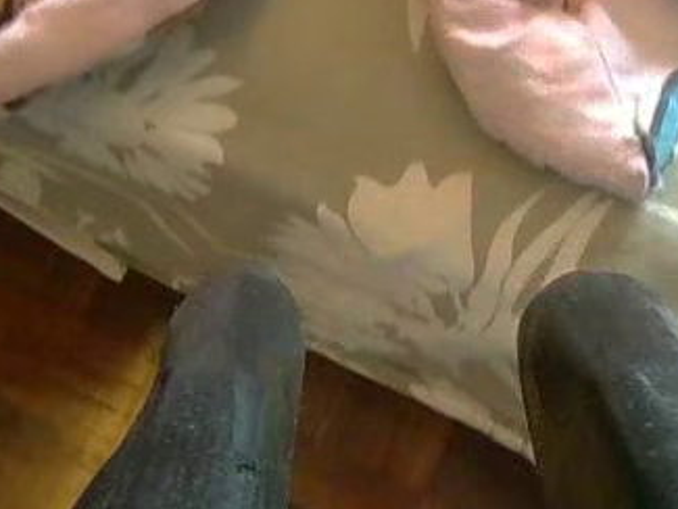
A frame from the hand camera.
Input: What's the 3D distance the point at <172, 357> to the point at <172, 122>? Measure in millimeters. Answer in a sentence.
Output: The actual distance between the point at <172, 357> and the point at <172, 122> is close to 262 millimetres.
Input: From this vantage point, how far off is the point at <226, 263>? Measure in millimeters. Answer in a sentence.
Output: The z-distance from the camera to the point at <226, 263> is 409 millimetres.
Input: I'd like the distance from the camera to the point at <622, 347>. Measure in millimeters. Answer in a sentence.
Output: The camera is separated from the point at <622, 347> by 79 millimetres.
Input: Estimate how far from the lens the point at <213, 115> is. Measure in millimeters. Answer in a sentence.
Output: Along the camera's viewing axis, the point at <213, 115> is 324 millimetres out.
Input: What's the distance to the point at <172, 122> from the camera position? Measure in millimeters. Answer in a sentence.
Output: The range from the camera to the point at <172, 122> is 330 millimetres.
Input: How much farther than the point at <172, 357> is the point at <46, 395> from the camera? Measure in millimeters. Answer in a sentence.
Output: The extra depth of the point at <46, 395> over the point at <172, 357> is 657 millimetres.
